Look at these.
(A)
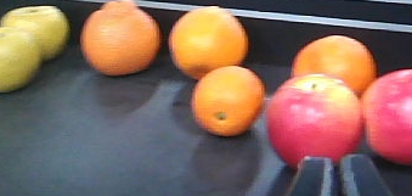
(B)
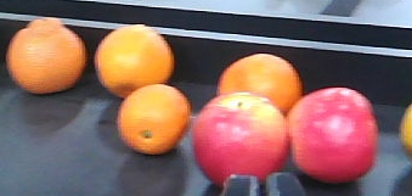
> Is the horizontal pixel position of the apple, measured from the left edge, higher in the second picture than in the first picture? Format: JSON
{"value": "no"}
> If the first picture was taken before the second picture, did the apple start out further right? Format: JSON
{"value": "yes"}
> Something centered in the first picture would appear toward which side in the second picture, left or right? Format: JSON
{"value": "left"}
